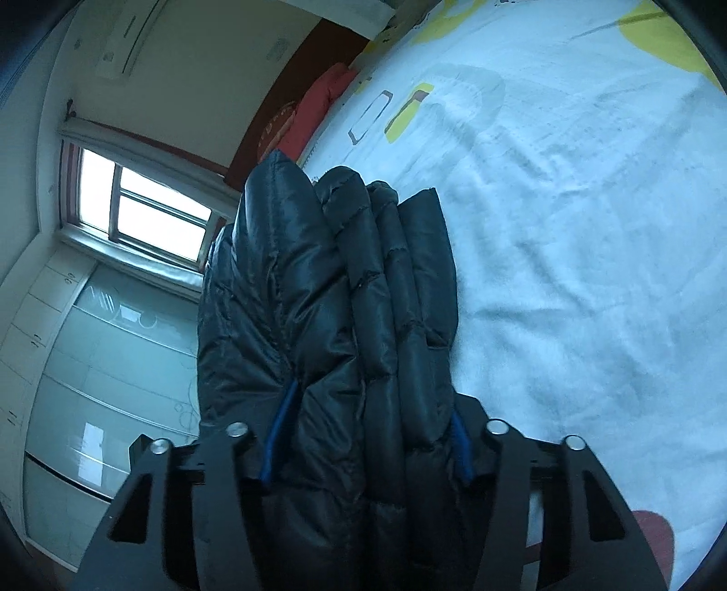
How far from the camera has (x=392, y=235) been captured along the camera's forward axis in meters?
0.12

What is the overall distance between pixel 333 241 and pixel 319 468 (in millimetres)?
91

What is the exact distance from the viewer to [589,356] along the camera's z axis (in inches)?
2.55

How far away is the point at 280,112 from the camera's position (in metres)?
1.14

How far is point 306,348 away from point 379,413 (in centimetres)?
3.6

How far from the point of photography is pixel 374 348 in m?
0.10

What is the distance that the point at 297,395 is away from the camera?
0.10m

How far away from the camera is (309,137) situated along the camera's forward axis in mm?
1066

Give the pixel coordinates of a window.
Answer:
[145,209]

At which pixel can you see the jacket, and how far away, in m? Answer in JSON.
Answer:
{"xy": [345, 296], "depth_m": 0.108}

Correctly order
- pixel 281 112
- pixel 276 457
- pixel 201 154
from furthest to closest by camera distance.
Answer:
1. pixel 201 154
2. pixel 281 112
3. pixel 276 457

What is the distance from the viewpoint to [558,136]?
0.295ft

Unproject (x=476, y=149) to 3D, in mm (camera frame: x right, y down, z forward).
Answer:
(65, -94, 141)

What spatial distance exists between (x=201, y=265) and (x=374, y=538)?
275.7cm

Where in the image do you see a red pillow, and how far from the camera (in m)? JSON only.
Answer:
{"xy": [317, 105], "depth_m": 0.985}

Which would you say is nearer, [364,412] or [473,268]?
[364,412]

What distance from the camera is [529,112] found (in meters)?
0.11

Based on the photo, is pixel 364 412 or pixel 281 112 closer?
pixel 364 412

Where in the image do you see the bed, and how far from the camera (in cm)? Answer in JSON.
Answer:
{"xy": [567, 272], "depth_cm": 8.0}

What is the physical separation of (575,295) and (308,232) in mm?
107

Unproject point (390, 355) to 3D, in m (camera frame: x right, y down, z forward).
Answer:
(0.007, 0.018, 0.096)
